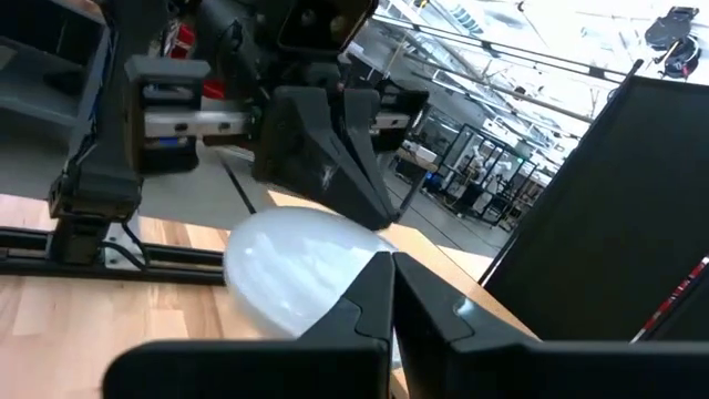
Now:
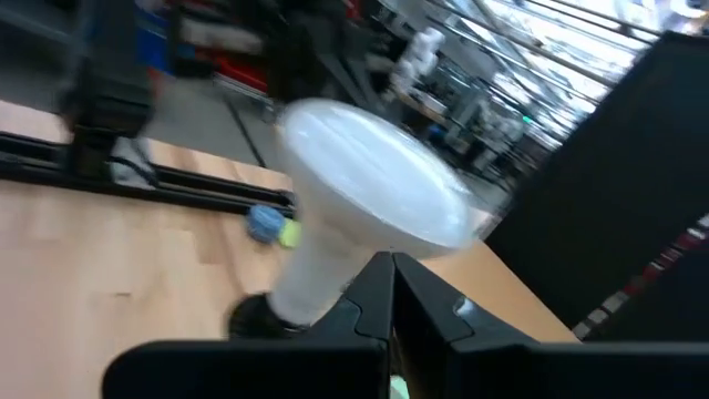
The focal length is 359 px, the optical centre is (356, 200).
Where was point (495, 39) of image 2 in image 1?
[478, 88]
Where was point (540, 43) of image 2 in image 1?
[522, 89]
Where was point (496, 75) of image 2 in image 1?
[484, 121]
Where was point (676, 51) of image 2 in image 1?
[639, 93]
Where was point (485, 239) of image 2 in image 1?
[485, 285]
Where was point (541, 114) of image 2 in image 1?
[532, 154]
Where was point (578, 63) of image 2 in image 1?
[561, 105]
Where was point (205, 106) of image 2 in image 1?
[203, 172]
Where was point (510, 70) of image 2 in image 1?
[496, 115]
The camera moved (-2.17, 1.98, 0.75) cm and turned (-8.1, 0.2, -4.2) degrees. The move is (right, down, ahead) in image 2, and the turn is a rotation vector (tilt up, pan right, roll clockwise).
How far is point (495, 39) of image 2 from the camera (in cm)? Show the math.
Match in image 1: (478, 88)
Lens distortion: small
Without the rotation = (478, 88) rotated by (8.1, -0.2, 4.2) degrees = (493, 40)
Disparity in x = 493 - 495 = -2 px, too small to triangulate
Depth by eye ~ 515.8 cm
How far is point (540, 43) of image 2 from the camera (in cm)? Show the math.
Match in image 1: (522, 89)
Lens distortion: small
Without the rotation = (522, 89) rotated by (8.1, -0.2, 4.2) degrees = (539, 44)
Disparity in x = 539 - 540 = -1 px, too small to triangulate
Depth by eye ~ 488.3 cm
